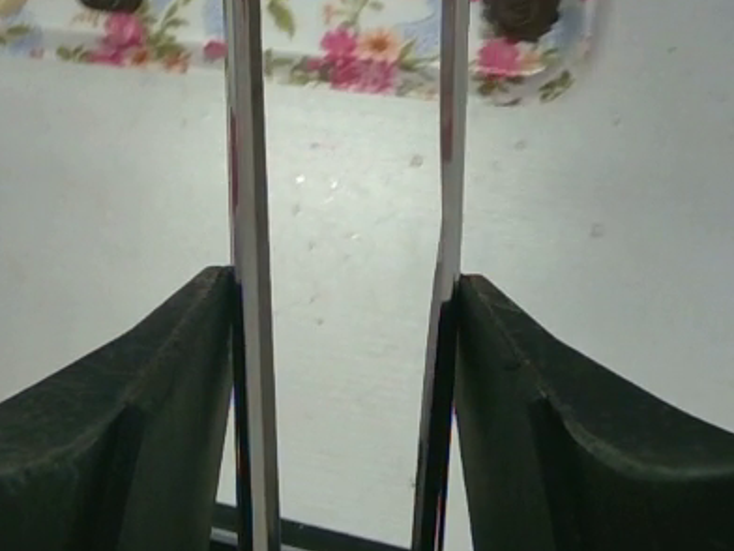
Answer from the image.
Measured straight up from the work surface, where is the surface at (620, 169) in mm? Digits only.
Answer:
0
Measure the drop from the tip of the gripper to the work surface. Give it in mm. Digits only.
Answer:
193
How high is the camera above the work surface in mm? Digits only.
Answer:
327
